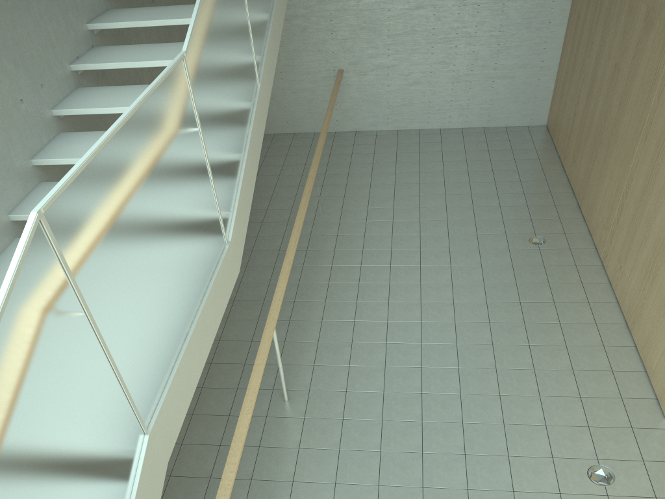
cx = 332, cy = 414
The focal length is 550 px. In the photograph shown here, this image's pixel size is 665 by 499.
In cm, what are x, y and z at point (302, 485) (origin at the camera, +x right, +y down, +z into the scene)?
(-22, 53, 414)

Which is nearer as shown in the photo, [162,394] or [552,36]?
[162,394]

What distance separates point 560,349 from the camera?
494 centimetres

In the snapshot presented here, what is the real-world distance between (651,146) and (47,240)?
16.5 feet

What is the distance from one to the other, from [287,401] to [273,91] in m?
5.94

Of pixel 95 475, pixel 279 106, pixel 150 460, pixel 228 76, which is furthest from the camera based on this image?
pixel 279 106

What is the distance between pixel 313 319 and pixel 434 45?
4.96m

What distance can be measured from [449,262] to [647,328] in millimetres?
2139

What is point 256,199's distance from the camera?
727 centimetres

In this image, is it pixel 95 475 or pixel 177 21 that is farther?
pixel 177 21

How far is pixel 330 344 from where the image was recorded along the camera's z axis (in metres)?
5.20

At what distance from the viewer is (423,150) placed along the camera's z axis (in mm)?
7953

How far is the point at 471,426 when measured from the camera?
14.5 ft

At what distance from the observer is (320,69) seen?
800 cm

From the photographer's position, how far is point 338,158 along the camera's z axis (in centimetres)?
797

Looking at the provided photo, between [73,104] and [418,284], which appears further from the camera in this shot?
[418,284]

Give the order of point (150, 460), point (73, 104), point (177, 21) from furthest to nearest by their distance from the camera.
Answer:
point (177, 21) → point (73, 104) → point (150, 460)

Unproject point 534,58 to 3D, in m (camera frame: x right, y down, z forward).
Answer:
(2.80, -4.93, 7.64)

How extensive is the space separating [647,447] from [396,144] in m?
6.00

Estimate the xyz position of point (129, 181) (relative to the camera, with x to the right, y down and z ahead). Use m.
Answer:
(-0.80, -0.91, 2.16)

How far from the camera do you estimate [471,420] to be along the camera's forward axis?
4459 mm

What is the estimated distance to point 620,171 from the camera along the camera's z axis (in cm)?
537

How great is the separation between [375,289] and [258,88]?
2.28 meters
